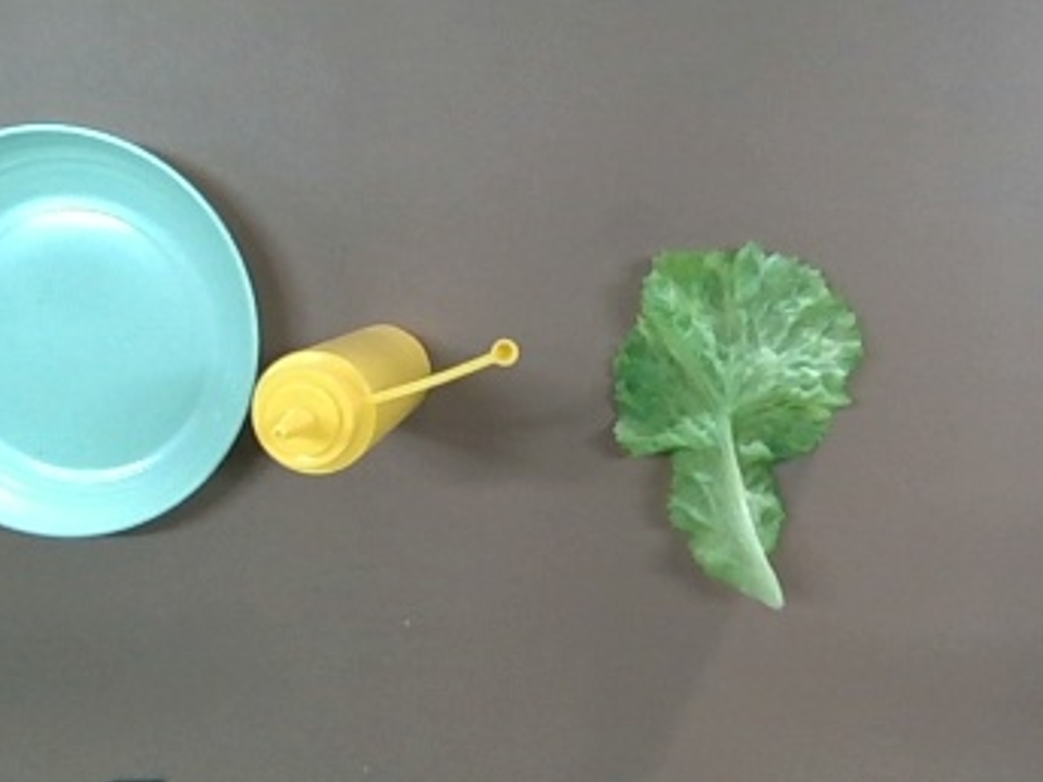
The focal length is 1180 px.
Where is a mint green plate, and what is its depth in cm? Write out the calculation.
Position in the image: (53, 292)
Opposite edges: (56, 125), (56, 534)
Apparent size = 534 - 125 = 409 px
Real size ≈ 19.9 cm
Distance from the camera = focal length · real size / apparent size = 1180 · 19.9 / 409 = 57.4 cm
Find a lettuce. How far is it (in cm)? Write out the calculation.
Position in the image: (738, 356)
Opposite edges: (682, 529), (773, 255)
Apparent size = √((773 - 682)² + (529 - 255)²) = 289 px
Real size ≈ 14.0 cm
Distance from the camera = focal length · real size / apparent size = 1180 · 14.0 / 289 = 57.2 cm
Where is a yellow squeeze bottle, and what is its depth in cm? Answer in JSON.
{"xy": [335, 398], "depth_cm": 43.8}
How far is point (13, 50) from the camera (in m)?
0.571
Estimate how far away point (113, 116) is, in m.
0.574
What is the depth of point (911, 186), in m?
0.568
